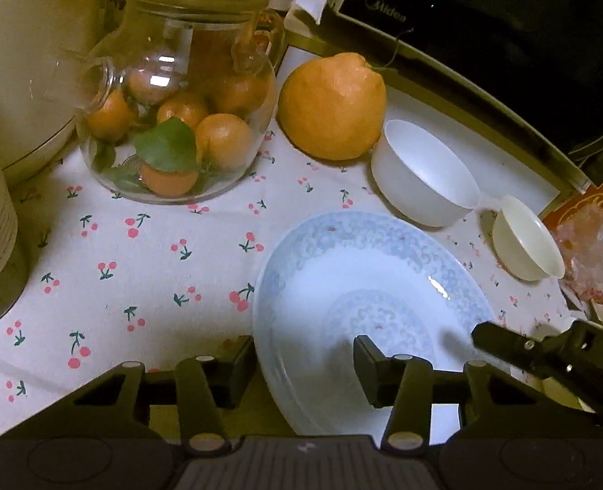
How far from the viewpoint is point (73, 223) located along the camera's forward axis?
0.163 meters

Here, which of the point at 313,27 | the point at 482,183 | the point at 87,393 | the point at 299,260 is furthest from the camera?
the point at 482,183

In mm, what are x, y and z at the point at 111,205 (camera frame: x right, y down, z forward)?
(-116, -26, 181)

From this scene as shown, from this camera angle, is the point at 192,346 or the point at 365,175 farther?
the point at 365,175

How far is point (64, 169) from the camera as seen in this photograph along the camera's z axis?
0.182m

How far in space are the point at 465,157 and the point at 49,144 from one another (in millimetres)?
440

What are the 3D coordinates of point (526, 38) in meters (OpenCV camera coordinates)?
(0.212, -0.201, 0.220)

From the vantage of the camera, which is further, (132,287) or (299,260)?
(299,260)

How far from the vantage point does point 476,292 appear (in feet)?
0.723

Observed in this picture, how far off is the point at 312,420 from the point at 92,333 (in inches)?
4.46

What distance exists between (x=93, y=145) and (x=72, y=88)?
5.4 centimetres

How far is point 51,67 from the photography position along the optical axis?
121 mm

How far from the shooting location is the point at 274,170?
0.829 feet

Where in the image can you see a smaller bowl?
[527,240]

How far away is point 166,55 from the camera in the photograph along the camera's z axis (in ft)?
0.499

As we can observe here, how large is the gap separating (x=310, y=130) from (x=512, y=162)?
31.1 centimetres

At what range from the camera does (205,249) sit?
0.187 metres

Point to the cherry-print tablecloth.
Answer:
(127, 274)

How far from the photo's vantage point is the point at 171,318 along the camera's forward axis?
15.6 centimetres
